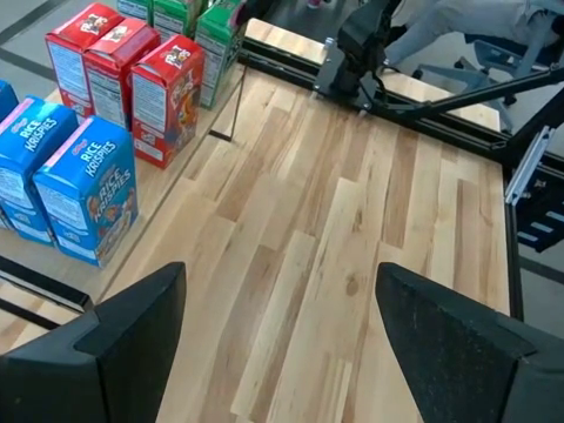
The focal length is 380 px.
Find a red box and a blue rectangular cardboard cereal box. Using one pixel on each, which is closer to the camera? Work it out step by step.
Red box: pixel (167, 74), depth ≈ 34.6 cm
Blue rectangular cardboard cereal box: pixel (35, 128), depth ≈ 28.5 cm
Compare the depths: 28.5 < 34.6
Closer: blue rectangular cardboard cereal box
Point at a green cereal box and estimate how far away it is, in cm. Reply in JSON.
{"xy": [219, 39], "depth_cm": 42.4}
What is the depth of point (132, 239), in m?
0.388
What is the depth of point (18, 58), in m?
1.872
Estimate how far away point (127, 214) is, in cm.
36.9
